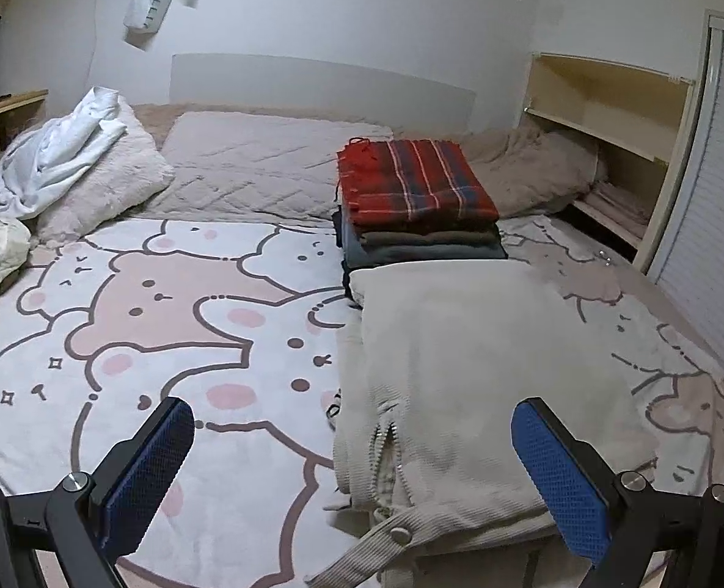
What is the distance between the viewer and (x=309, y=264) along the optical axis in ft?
2.418

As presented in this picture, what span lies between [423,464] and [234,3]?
55.37 inches

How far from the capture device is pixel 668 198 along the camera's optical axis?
74.1 centimetres

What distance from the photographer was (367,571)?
0.210 meters

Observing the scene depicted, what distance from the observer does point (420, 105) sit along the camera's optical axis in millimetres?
1293

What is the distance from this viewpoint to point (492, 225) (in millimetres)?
628

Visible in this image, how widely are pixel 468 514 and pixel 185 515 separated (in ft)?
0.842

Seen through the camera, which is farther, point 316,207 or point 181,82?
point 181,82

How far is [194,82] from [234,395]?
116.0 cm

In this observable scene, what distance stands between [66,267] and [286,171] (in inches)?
22.35

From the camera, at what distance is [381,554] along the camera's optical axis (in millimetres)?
212

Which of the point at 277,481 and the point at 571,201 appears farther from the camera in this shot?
the point at 571,201

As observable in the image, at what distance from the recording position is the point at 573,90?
1.309 metres

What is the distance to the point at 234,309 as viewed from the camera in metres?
0.582

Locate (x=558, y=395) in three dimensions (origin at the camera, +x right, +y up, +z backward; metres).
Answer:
(0.180, -0.094, -0.305)

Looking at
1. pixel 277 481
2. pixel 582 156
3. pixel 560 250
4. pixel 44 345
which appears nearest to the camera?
pixel 277 481

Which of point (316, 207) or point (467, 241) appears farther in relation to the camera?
point (316, 207)

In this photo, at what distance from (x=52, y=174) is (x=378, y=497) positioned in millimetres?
897

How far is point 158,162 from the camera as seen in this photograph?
0.799 metres

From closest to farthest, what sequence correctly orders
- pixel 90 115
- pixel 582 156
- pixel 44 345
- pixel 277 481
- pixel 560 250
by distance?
pixel 277 481, pixel 44 345, pixel 90 115, pixel 560 250, pixel 582 156

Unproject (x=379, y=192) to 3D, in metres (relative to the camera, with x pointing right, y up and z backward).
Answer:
(0.030, 0.170, -0.615)

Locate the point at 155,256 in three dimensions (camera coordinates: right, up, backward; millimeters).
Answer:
(-416, 76, -678)

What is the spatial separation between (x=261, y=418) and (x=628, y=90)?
168.5cm
